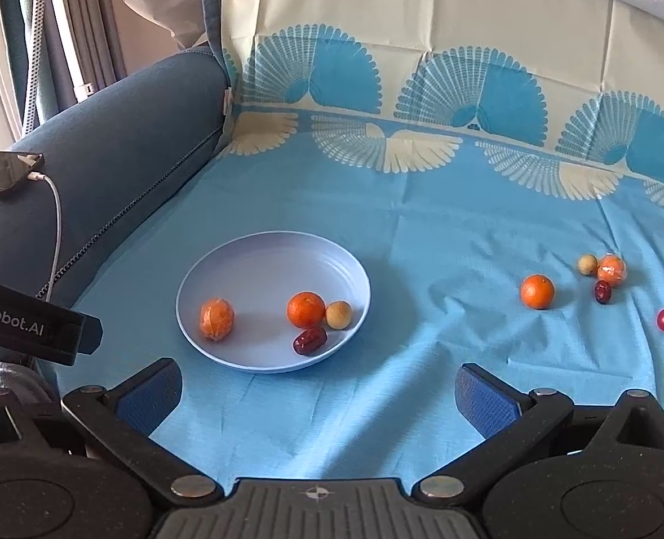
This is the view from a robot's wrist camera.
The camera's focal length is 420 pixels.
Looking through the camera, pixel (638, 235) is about forty-nine centimetres away.
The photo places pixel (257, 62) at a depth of seventy centimetres.
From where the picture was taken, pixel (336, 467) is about thirty centimetres away.
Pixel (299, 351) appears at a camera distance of thirty-eight centimetres.
